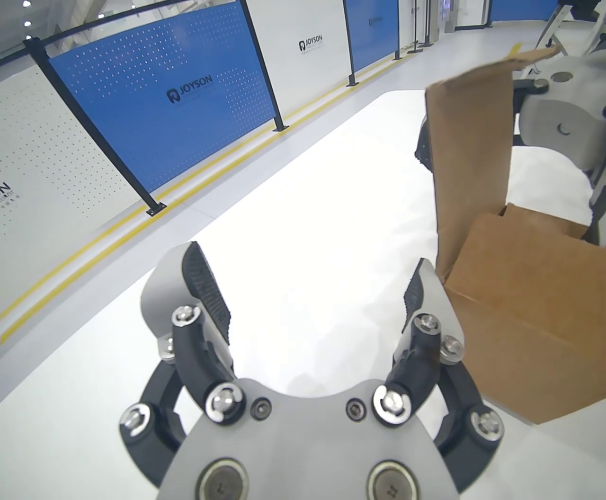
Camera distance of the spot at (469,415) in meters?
approximately 0.063 metres
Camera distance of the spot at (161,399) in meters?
approximately 0.072 metres
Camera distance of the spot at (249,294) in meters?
approximately 0.234 metres
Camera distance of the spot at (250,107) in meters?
approximately 2.008 metres
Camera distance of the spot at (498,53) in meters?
approximately 2.588 metres
